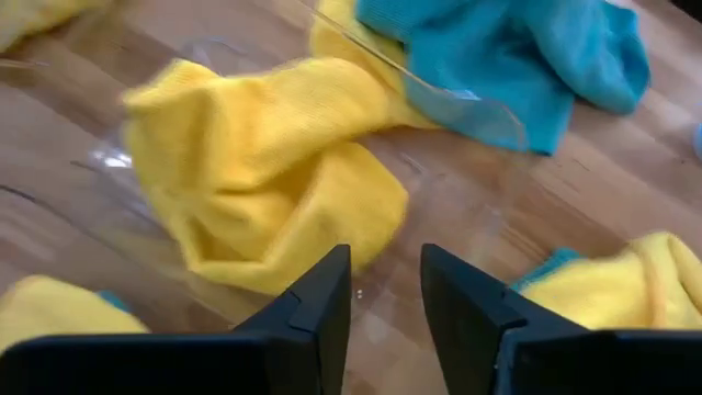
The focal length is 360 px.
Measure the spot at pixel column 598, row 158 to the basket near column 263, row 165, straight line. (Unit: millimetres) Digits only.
292

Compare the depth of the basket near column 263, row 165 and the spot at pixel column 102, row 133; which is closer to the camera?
basket near column 263, row 165

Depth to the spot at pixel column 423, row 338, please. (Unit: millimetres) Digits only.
270

